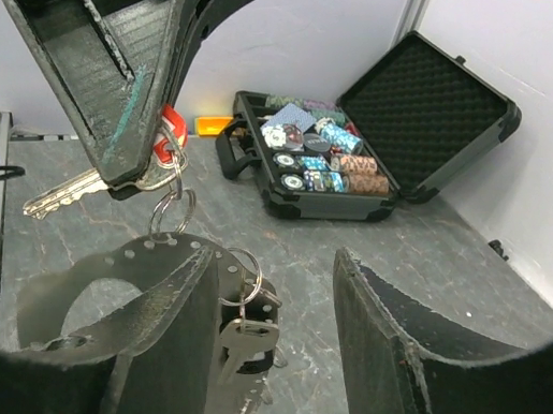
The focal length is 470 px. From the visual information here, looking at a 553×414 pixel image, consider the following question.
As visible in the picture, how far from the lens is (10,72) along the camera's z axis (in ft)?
2.381

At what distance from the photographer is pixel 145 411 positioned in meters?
0.066

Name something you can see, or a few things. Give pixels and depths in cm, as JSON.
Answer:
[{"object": "red-headed key", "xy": [169, 123], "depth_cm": 16.0}]

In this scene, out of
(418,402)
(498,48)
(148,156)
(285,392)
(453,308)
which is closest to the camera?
(418,402)

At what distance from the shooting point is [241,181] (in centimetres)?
75.1

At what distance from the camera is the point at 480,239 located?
0.770 m

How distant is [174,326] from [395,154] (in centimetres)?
74.3

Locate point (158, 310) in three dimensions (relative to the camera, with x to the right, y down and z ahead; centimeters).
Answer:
(-2.3, 2.0, 9.2)

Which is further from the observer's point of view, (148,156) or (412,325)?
(148,156)

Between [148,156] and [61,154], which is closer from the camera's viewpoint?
[148,156]

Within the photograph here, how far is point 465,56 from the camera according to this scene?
81.1 centimetres

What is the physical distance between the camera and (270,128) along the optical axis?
30.92 inches

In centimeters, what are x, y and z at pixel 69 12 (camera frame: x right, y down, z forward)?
(-7.2, -6.8, 16.1)

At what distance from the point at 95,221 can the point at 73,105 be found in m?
0.491

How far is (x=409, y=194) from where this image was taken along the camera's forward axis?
724 millimetres

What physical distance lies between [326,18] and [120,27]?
77.4 cm

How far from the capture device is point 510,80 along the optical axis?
736 millimetres
